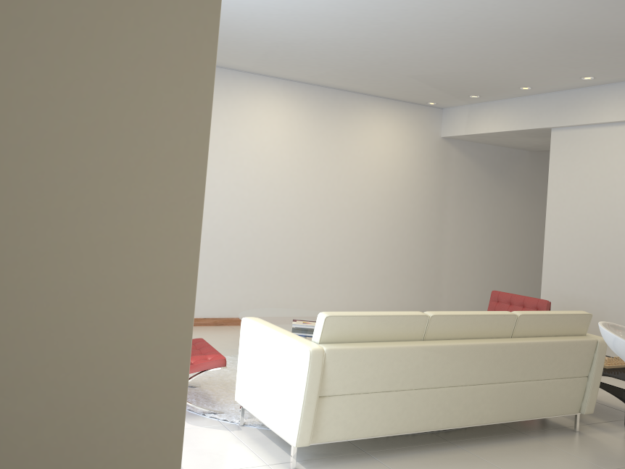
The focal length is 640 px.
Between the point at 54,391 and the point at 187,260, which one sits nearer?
the point at 54,391

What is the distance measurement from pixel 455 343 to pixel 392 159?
5.25 metres

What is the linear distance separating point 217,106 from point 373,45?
2379 millimetres

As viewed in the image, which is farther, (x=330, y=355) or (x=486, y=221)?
(x=486, y=221)

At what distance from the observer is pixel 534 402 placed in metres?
4.74

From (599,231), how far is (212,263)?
14.8 feet

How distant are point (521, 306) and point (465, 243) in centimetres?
328

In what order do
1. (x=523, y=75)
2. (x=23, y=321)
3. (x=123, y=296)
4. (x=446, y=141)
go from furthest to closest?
(x=446, y=141), (x=523, y=75), (x=123, y=296), (x=23, y=321)

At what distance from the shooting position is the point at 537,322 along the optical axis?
4.67 meters

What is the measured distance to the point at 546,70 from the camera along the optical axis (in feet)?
22.3

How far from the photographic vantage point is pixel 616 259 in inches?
282

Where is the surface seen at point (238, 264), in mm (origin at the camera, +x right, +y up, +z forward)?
(-935, -379, 8093)

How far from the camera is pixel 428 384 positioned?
419cm

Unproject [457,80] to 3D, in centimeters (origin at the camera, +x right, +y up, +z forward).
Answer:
(172, 183, 755)

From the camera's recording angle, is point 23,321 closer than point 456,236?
Yes

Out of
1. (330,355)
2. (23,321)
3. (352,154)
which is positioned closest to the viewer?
(23,321)

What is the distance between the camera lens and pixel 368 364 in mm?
3909

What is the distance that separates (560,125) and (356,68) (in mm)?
2577

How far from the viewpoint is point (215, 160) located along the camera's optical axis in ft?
25.7

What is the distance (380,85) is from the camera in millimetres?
8224

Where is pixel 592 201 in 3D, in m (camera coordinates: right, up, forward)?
(3.19, 0.38, 7.44)

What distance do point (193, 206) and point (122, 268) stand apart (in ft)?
0.78

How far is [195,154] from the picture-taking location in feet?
5.48
